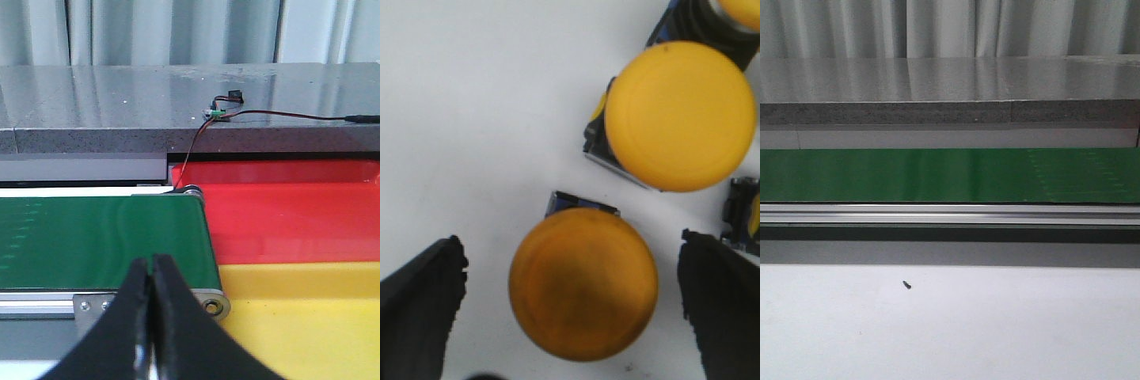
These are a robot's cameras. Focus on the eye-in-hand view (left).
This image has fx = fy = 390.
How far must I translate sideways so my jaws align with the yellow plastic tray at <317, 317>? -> right by 5.7 in
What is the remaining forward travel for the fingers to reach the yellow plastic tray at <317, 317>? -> about 7.3 in
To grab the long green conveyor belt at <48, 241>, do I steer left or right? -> left
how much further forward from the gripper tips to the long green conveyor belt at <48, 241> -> about 8.2 in
